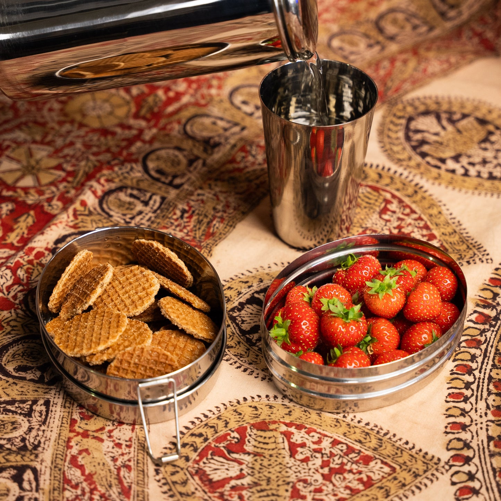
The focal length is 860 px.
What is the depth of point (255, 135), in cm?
79.1
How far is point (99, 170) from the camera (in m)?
0.74
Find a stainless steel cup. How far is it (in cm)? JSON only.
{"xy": [315, 148], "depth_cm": 60.7}
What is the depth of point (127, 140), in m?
0.78
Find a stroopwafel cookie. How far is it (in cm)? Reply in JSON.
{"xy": [88, 331], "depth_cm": 54.0}
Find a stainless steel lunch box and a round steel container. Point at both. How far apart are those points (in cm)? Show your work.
Stainless steel lunch box: at (136, 390), depth: about 51.6 cm
Round steel container: at (362, 379), depth: about 52.4 cm
Difference in the image plane: about 13.7 cm
Depth difference = 52.4 - 51.6 = 0.8 cm
Straight-line distance = sqrt(difference in the image plane^2 + depth difference^2) = sqrt(13.7^2 + 0.8^2) = 13.7 cm
